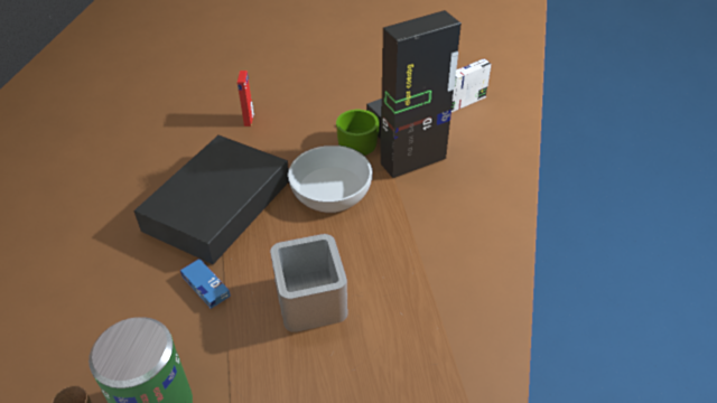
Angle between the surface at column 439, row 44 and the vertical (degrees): 0 deg
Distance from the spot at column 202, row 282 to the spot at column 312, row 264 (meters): 0.130 m
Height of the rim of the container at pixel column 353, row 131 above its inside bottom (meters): 0.033 m
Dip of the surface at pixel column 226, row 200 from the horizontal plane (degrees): 0 deg
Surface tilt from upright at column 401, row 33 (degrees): 89 deg
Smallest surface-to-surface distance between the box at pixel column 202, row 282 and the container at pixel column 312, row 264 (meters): 0.054 m
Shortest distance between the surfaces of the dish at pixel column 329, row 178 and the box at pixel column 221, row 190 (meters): 0.005 m
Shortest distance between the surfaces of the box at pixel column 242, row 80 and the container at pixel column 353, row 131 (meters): 0.138 m
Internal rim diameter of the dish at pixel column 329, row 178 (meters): 0.106 m
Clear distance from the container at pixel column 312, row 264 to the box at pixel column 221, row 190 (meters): 0.084 m
